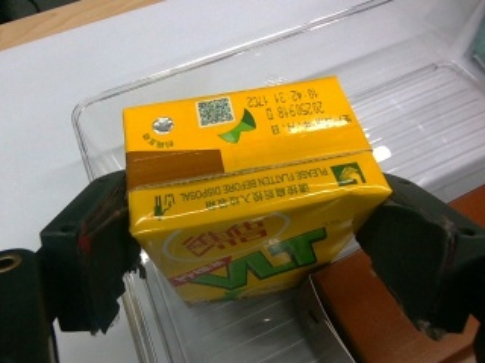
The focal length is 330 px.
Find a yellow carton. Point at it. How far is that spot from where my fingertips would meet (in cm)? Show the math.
Where the fingertips would meet: pixel (248, 200), depth ≈ 11.2 cm
Yellow carton: pixel (256, 185), depth ≈ 6.7 cm
Ahead = object depth - fingertip depth = 6.7 - 11.2 = -4.5 cm
Right of the fingertips ≈ -0.3 cm
Down from the fingertips ≈ -0.6 cm
Total distance = √(ahead² + right² + down²) = √((-4.5)² + (-0.3)² + (-0.6)²) = 4.5 cm
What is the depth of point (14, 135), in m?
0.24
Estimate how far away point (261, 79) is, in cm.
25.3
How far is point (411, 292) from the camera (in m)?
0.07
